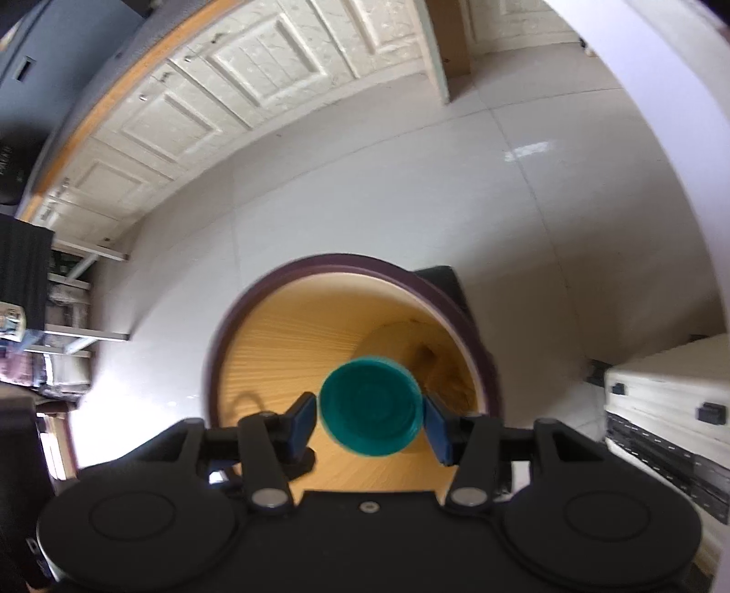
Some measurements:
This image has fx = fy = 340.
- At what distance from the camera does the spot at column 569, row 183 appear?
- 64.2 cm.
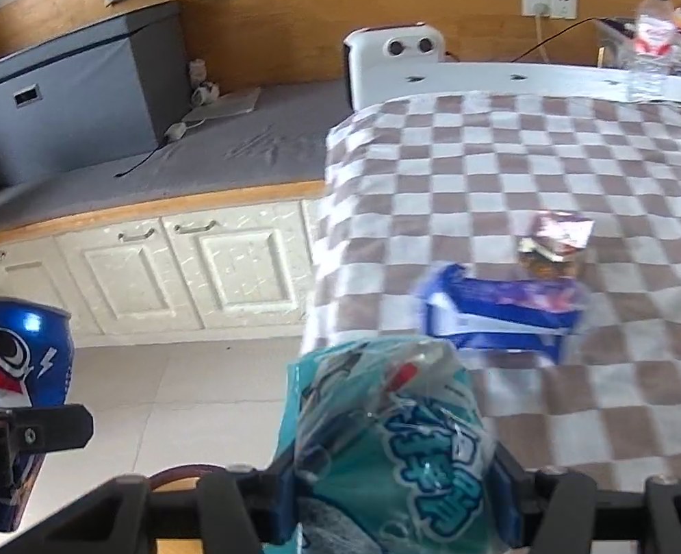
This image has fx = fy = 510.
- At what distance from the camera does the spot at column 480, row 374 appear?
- 33.3 cm.
